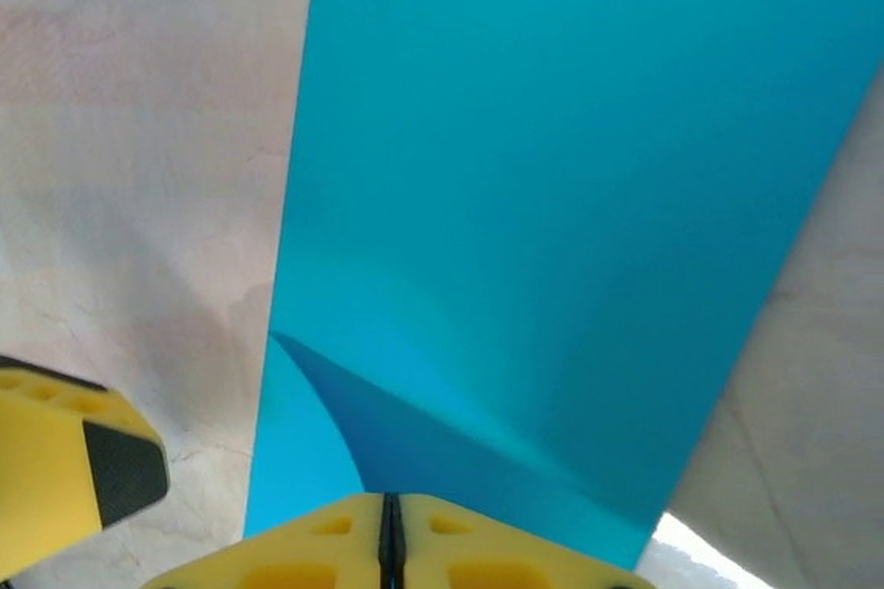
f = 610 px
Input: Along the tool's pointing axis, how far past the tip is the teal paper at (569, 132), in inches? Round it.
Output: 1 in
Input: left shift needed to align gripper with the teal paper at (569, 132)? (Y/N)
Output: N
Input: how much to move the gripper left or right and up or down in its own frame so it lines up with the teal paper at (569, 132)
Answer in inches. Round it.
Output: right 1 in / up 2 in
